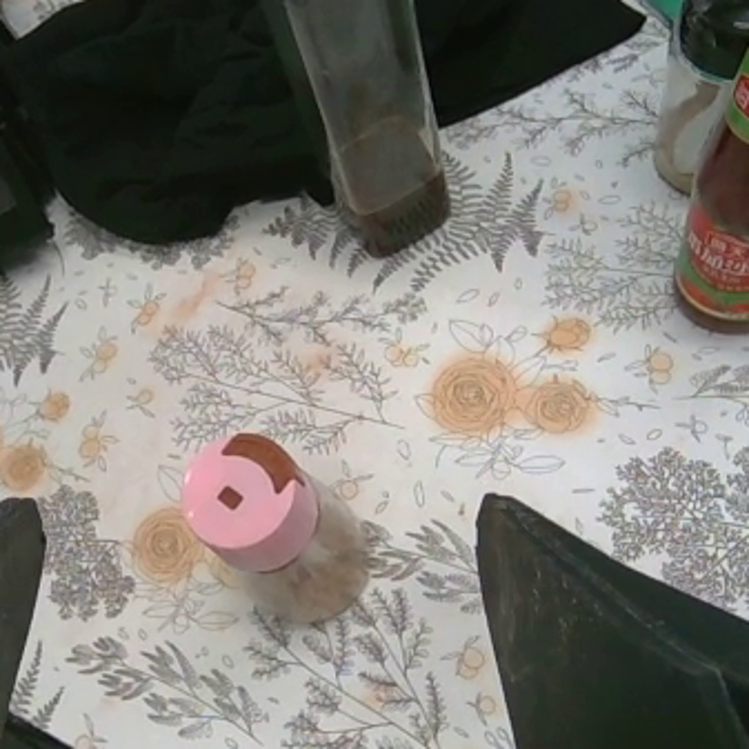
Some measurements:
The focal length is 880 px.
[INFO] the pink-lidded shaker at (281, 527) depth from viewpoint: 32.4 cm
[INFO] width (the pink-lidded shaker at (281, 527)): 4.5 cm
